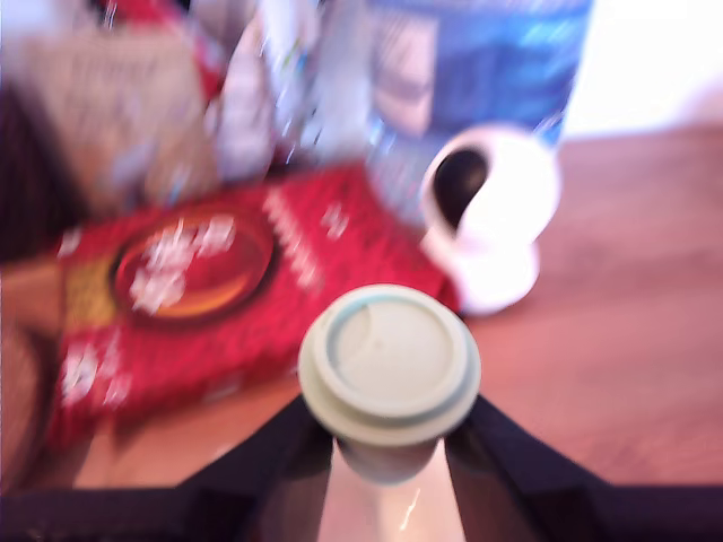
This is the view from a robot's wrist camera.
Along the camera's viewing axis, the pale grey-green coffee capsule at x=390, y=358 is 9.9 centimeters out.
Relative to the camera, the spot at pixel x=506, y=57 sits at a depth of 31.8 centimeters.
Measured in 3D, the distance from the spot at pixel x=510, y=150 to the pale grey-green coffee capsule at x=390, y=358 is 23.2 centimeters.
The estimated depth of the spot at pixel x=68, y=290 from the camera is 31.0 centimeters.
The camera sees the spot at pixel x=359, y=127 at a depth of 46.3 centimeters.
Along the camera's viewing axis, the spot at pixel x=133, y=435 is 28.6 centimeters out.
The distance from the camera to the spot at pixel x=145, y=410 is 27.2 centimeters.
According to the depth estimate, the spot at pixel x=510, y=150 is 29.8 centimeters from the camera.
